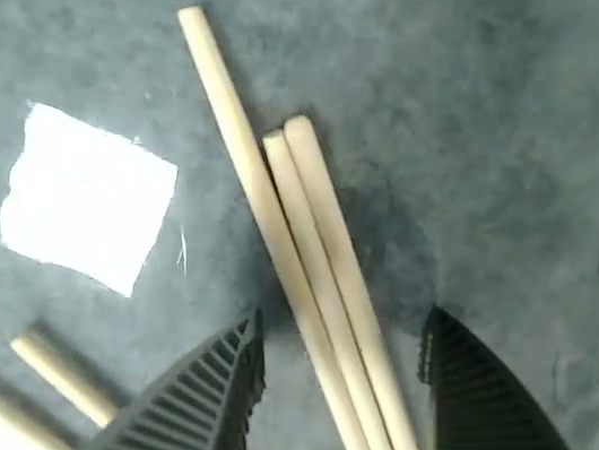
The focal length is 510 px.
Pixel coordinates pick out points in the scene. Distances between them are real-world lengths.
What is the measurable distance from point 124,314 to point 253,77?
6.0cm

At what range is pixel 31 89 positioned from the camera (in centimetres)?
9.9

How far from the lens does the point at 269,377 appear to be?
0.12 m

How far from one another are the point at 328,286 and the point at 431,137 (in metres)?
0.04

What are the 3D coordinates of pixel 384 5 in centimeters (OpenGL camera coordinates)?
(1.6, 4.0, -9.5)

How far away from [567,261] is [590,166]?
0.02 meters

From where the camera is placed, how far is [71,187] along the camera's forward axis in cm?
10.5

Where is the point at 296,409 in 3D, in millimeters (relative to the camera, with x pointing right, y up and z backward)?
(-1, -46, -127)

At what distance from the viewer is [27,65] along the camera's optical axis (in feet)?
0.32

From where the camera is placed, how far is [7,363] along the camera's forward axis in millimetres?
120

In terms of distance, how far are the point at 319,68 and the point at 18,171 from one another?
0.06 metres

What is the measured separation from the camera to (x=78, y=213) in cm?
10.7

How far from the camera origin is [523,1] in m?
0.10

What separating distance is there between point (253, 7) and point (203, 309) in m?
0.06

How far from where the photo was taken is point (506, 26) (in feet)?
0.32

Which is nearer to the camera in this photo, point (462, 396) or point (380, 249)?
point (462, 396)

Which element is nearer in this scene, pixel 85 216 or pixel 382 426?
pixel 85 216

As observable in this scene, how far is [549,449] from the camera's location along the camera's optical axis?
78mm

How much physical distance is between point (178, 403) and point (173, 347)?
0.092ft

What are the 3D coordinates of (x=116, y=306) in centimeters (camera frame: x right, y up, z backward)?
(-4.1, -1.8, -11.5)
